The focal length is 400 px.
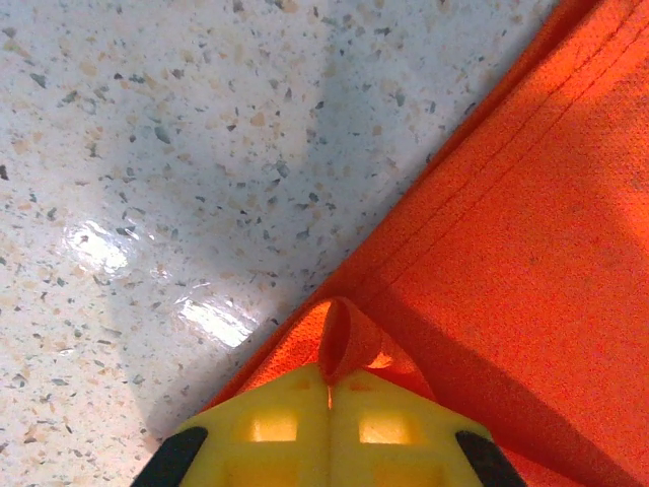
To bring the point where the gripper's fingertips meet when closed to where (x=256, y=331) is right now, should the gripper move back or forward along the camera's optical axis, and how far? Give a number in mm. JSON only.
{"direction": "forward", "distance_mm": 18}

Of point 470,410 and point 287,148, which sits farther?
point 470,410

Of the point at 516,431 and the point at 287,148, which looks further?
the point at 516,431

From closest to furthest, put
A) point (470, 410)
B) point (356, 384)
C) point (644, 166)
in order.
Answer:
1. point (356, 384)
2. point (644, 166)
3. point (470, 410)

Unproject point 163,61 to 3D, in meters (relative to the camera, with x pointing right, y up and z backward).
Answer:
(-0.035, 0.039, -0.084)

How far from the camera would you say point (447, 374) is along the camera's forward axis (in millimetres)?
122

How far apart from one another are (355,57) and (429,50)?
0.056 feet

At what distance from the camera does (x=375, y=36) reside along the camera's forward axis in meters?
0.087

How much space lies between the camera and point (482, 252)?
0.108 m

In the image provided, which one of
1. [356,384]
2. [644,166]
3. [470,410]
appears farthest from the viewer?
[470,410]

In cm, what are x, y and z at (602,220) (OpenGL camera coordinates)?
(7.7, 0.6, -10.9)

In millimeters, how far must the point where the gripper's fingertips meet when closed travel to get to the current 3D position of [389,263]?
36

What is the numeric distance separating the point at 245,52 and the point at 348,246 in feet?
0.171

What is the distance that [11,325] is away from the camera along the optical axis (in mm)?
103

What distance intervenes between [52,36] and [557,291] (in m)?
0.142

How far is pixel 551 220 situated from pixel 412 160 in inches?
1.71

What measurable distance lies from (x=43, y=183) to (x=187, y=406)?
73 millimetres

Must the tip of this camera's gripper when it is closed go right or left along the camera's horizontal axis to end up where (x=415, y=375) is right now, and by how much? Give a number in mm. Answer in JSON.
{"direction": "right", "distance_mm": 24}

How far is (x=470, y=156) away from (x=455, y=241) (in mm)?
23

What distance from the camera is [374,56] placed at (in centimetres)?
8.8

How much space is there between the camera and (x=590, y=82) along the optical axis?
9.3 cm

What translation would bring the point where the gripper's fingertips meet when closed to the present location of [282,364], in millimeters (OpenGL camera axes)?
(-13, 1, -15)

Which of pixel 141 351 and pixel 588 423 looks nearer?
pixel 141 351

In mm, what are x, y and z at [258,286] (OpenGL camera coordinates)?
(-18, -12, -106)

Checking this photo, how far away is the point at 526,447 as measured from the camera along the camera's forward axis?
13.7 centimetres

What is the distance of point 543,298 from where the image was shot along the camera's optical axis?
0.380 feet

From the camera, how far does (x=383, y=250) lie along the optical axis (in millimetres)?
104
